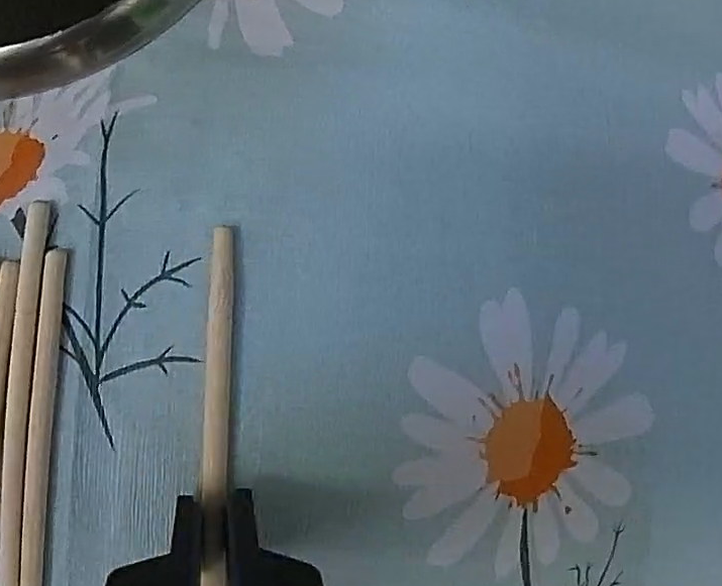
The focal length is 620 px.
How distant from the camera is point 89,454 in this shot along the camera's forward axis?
11.9 cm

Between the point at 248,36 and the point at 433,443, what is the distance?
0.320 ft

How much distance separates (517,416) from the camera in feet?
0.429

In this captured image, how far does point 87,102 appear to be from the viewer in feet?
0.412

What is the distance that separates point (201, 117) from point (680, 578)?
16.1 centimetres

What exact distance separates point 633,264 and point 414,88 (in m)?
0.064

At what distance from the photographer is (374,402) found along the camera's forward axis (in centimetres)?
12.7

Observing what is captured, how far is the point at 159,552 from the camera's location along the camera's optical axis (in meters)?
0.119

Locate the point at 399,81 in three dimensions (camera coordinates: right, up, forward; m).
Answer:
(0.010, 0.047, 0.134)

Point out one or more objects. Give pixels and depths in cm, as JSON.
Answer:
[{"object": "lone chopstick", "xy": [218, 339], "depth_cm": 12.4}, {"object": "tablecloth", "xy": [418, 147], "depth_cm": 13.3}, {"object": "chopsticks", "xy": [216, 399], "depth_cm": 12.3}]

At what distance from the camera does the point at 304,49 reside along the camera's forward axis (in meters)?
0.132

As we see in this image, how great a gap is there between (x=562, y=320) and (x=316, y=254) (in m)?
0.056

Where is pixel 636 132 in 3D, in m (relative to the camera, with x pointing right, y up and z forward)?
(0.071, 0.040, 0.141)

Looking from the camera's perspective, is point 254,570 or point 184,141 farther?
point 184,141

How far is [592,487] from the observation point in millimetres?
132

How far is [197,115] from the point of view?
0.128 meters

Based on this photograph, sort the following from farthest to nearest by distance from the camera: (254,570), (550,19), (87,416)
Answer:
(550,19)
(87,416)
(254,570)

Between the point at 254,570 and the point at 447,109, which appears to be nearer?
the point at 254,570
